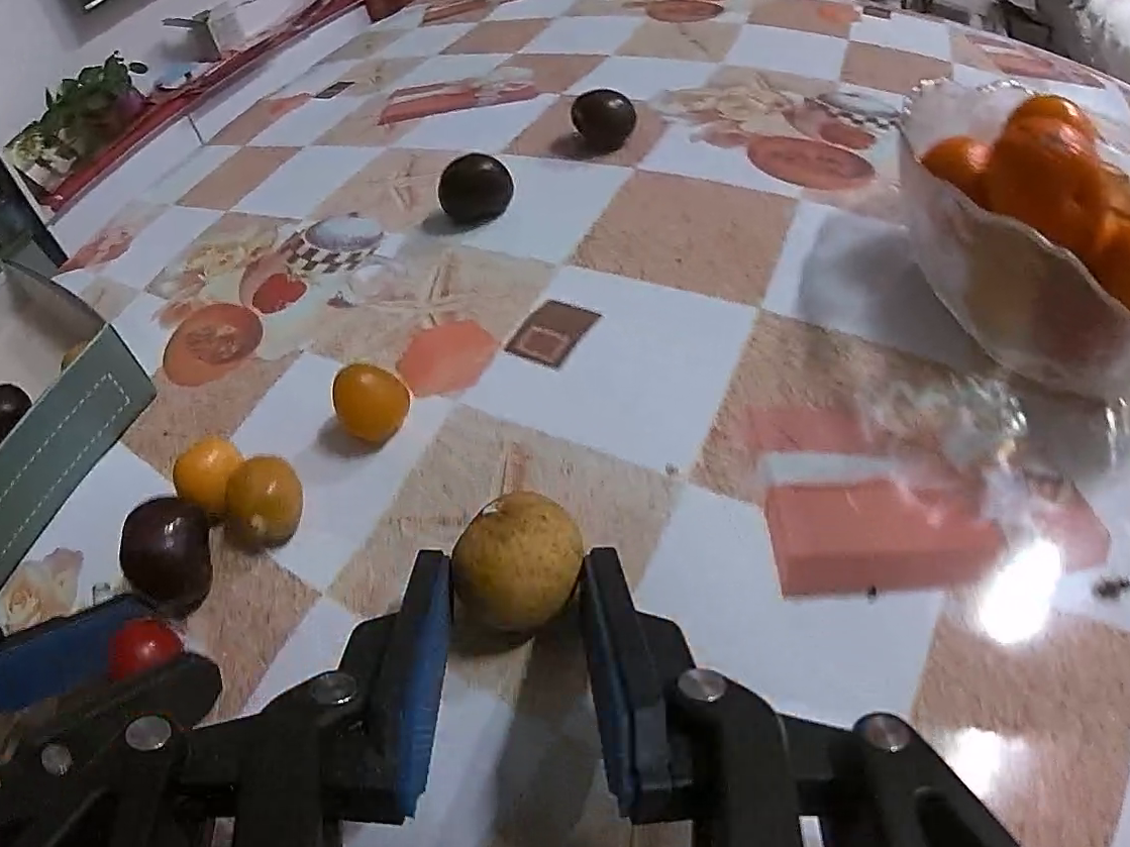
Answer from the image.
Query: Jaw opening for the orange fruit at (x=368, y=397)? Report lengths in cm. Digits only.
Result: 2.1
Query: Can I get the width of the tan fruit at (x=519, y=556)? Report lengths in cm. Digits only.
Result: 2.3
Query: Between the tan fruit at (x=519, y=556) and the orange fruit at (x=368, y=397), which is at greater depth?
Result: orange fruit
